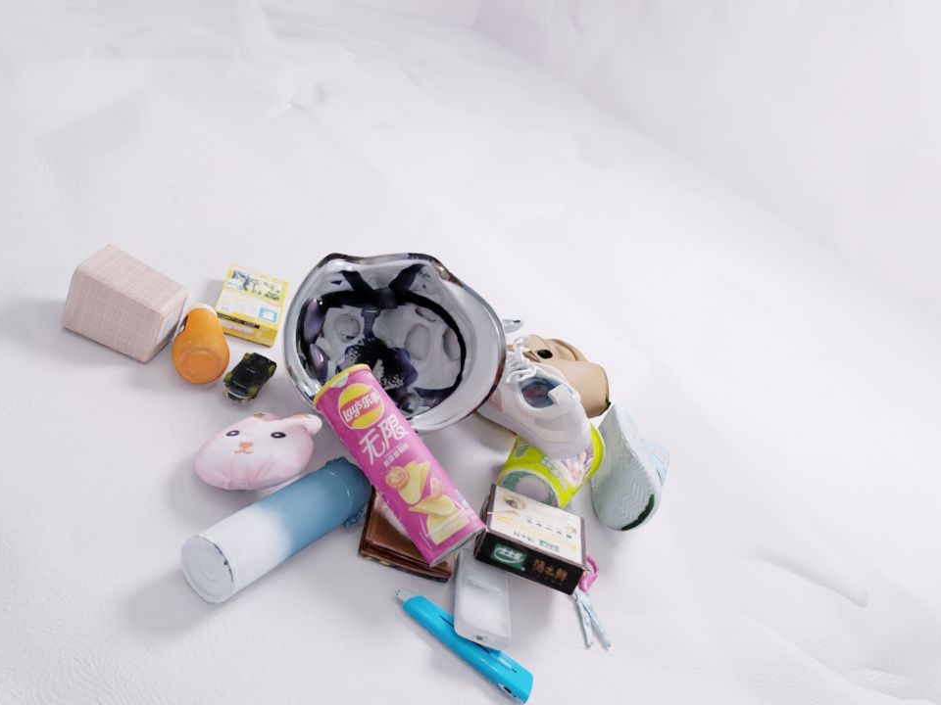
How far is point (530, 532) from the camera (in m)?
0.938
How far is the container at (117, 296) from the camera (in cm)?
106.2
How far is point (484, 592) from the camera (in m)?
0.893
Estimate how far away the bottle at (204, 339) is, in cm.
108.8
